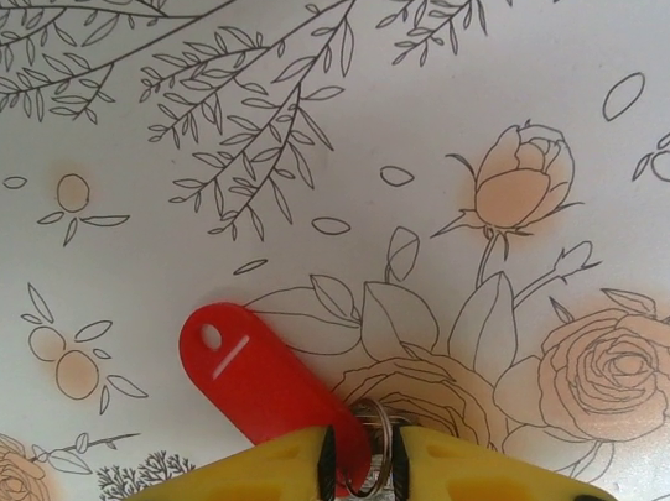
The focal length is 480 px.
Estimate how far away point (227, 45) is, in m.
0.090
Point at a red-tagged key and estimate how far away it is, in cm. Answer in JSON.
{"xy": [258, 382], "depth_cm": 9.9}
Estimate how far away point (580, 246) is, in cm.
8.5
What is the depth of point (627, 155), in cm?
8.1
